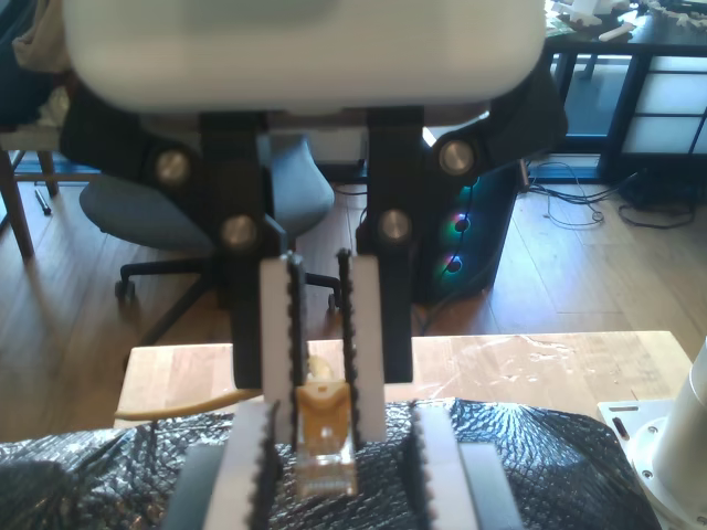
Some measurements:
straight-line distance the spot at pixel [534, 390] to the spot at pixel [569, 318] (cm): 124
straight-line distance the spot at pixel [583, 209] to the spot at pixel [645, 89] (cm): 42
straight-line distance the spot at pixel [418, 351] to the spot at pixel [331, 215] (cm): 149
